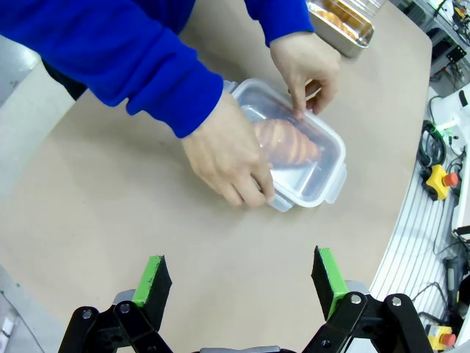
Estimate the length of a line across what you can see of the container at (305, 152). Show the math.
Actual size ≈ 17.6 cm
Opposite edges: (279, 92), (318, 205)
Apparent size = √((318 - 279)² + (205 - 92)²) = 120 px
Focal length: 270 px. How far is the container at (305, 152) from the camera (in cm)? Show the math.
Distance = focal length · actual size / apparent size = 270 · 17.6 / 120 = 39.6 cm
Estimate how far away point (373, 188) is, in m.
0.45
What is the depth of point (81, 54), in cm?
21.0
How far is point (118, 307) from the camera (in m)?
0.09
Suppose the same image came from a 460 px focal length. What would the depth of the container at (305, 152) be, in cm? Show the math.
Distance = focal length · actual size / apparent size = 460 · 17.6 / 120 = 67.5 cm
